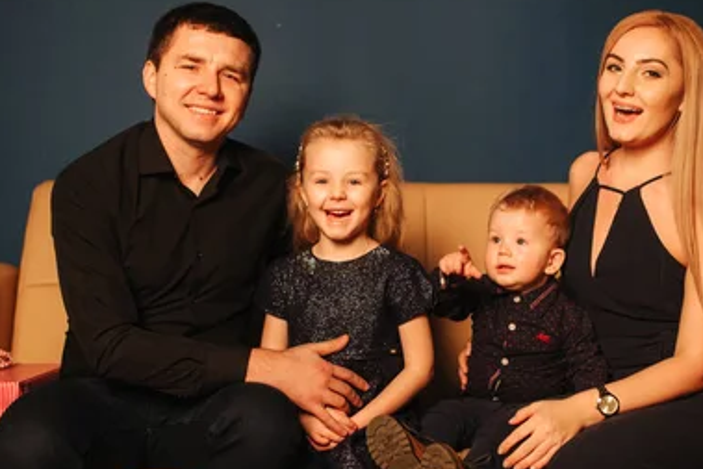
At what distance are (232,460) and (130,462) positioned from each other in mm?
302

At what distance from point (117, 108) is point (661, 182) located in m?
1.73

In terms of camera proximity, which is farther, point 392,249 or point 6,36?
point 6,36

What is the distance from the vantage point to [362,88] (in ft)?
10.6

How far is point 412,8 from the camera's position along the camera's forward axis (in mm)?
3246

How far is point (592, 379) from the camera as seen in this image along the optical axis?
7.05 feet

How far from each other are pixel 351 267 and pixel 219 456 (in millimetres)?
510

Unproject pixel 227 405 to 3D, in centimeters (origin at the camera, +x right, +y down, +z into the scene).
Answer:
(-24, 33, 203)

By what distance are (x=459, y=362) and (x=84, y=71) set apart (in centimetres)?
149

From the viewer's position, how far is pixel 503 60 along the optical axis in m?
3.27

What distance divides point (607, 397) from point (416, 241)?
34.3 inches

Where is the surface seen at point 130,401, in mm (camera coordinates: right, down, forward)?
(-464, 352, 2192)

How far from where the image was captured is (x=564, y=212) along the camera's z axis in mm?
2306

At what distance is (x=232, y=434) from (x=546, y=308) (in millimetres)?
730

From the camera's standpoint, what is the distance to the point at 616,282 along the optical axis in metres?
2.21

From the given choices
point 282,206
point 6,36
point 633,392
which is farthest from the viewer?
point 6,36

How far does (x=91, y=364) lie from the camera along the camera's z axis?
219 cm

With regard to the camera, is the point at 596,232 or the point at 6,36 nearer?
the point at 596,232

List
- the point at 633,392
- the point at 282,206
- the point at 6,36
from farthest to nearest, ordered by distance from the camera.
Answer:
the point at 6,36
the point at 282,206
the point at 633,392

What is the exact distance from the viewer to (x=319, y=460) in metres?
2.05

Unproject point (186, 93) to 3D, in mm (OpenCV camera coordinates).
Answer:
(-360, -307, 2293)

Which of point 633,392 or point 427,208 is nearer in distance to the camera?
point 633,392

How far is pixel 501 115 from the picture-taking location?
3.29 meters
